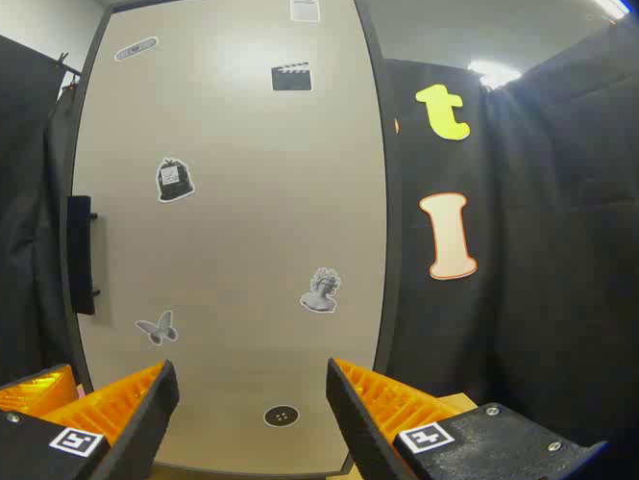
the depth at the surface at column 124, row 249? Answer in a sentence.
That's 28.8 centimetres.
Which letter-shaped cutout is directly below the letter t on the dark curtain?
the letter I
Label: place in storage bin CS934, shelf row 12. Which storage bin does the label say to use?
The label says to use storage bin CS934.
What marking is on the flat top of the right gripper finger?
It has a black and white square marker on it.
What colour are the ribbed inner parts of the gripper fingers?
orange
